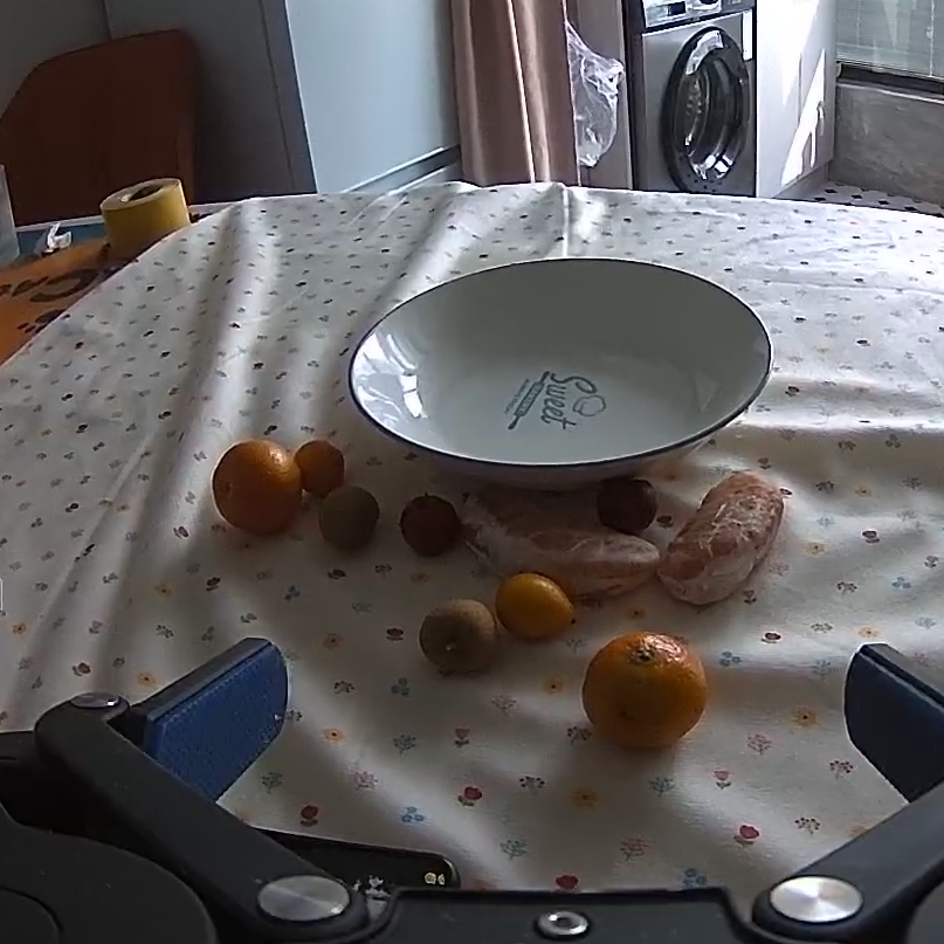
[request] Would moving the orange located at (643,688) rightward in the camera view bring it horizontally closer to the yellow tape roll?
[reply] no
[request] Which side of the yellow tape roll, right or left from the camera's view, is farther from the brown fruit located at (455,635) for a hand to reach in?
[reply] left
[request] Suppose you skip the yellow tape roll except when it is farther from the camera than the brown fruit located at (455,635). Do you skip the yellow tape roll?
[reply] no
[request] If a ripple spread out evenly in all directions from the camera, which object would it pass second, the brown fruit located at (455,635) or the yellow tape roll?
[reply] the yellow tape roll
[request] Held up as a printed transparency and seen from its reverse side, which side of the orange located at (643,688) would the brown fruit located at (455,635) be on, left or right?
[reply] right
